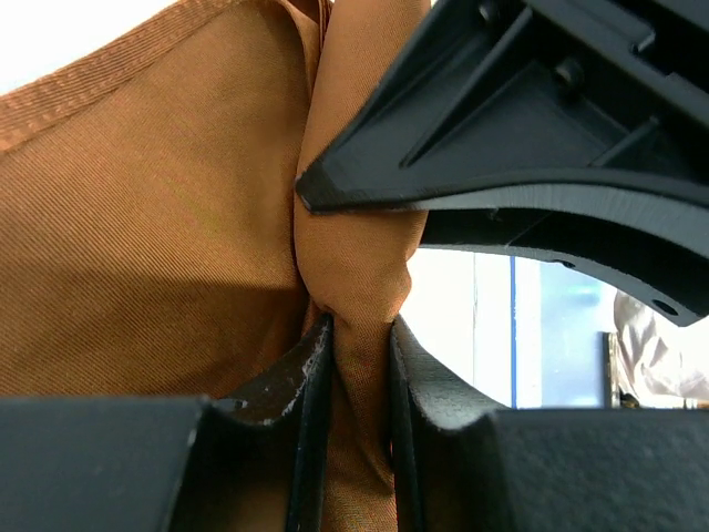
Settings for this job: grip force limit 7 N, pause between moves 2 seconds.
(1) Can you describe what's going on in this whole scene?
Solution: A piece of brownish-orange fabric fills much of the view, with a gathered fold held between two dark gripper fingers at the bottom. Another black mechanical part reaches in from the upper right and touches the cloth. Behind it are bright white and pale blue surfaces, with something pale and crumpled at the right edge.
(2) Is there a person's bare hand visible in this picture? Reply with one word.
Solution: No
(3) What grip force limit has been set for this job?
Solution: 7 N
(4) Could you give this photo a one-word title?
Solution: Grip
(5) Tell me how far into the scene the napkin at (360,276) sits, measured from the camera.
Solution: 128 millimetres
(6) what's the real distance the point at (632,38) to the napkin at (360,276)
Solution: 85 millimetres
